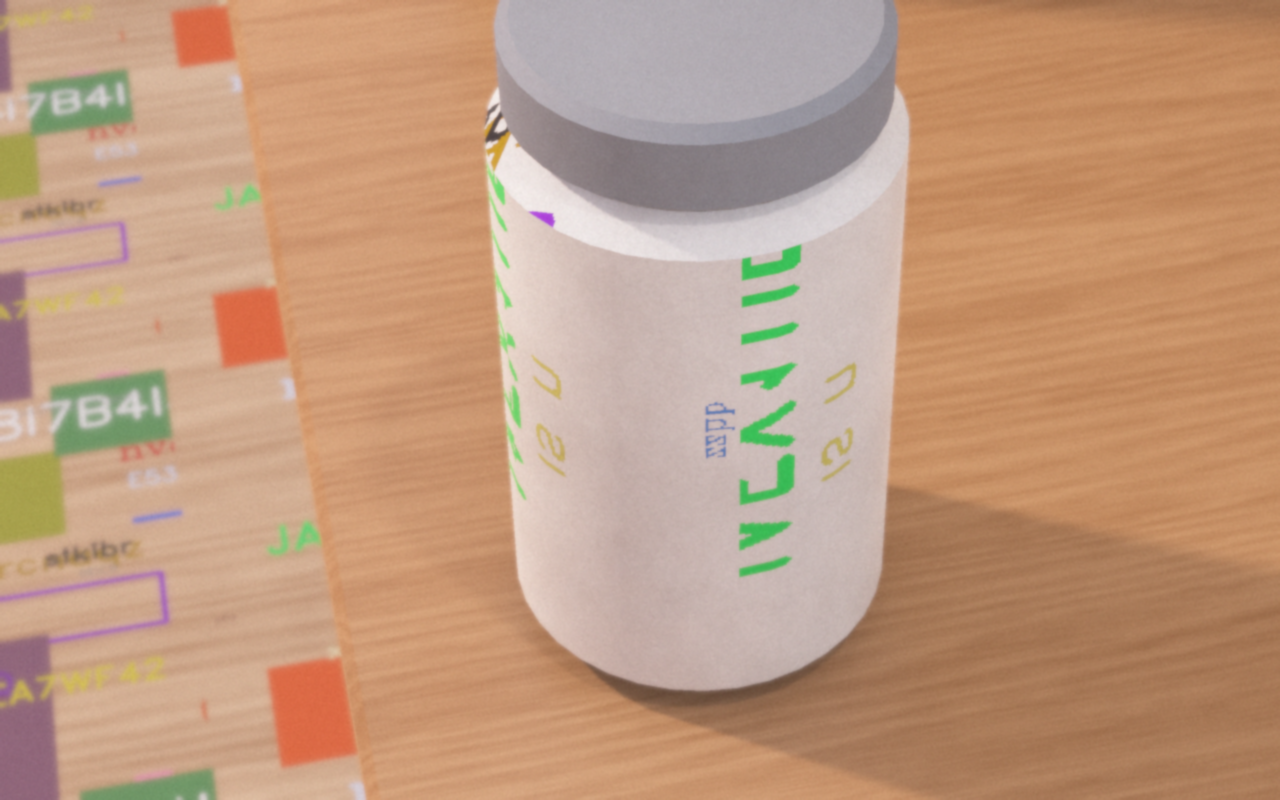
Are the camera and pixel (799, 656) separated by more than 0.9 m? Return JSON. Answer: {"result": false}
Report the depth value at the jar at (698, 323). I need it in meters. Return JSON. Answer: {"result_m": 0.361}
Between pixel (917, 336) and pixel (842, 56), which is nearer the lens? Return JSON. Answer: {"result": "pixel (842, 56)"}
